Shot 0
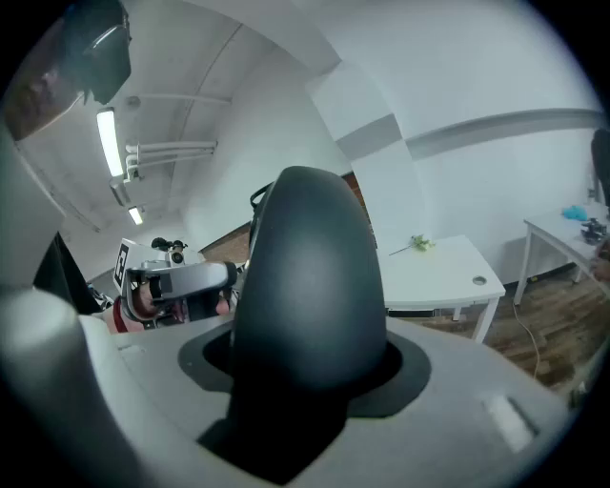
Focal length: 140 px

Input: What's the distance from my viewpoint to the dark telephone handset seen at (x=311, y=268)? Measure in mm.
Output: I'd say 66 mm.
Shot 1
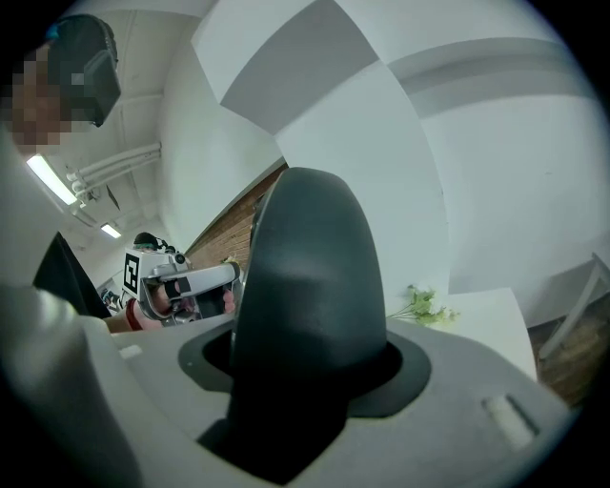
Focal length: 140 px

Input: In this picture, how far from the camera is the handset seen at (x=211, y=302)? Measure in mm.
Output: 189 mm from the camera.
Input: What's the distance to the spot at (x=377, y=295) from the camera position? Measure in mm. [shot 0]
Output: 71 mm from the camera.
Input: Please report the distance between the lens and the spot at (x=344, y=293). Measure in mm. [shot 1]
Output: Close to 83 mm.
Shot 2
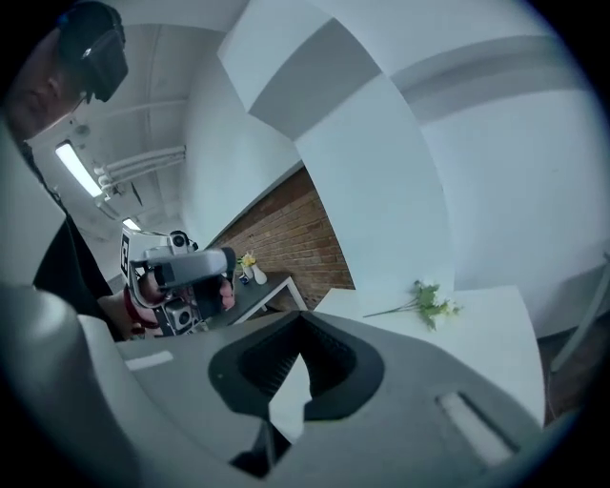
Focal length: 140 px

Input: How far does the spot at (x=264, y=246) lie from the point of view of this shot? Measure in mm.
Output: I'd estimate 1165 mm.
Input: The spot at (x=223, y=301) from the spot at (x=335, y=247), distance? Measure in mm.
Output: approx 639 mm
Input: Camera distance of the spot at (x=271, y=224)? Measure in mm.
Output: Estimated at 981 mm.
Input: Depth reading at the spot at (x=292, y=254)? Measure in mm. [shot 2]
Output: Its depth is about 993 mm.
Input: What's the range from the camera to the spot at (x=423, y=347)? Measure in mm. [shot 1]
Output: Depth: 61 mm.
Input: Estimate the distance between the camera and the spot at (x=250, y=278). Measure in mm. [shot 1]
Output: I'd estimate 69 mm.
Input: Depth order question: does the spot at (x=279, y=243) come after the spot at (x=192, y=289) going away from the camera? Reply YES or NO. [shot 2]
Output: YES
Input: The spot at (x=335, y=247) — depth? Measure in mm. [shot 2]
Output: 743 mm from the camera.
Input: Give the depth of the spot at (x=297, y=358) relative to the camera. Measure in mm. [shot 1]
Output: Maybe 68 mm.
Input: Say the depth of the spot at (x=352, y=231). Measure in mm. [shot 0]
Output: Roughly 79 mm from the viewpoint.
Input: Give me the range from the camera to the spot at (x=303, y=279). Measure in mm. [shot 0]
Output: 64 mm.
